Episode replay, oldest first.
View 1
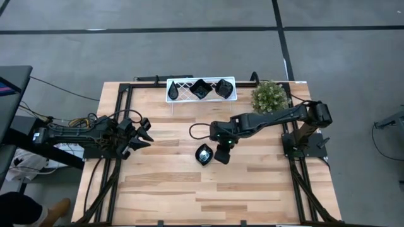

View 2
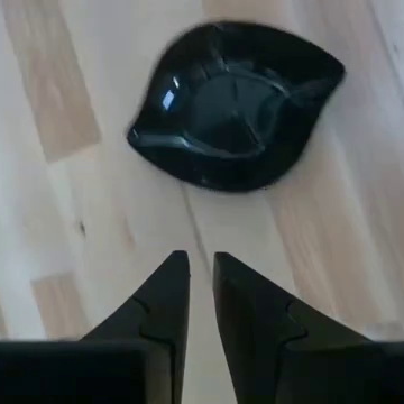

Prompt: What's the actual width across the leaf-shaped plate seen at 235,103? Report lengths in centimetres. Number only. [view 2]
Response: 9.2

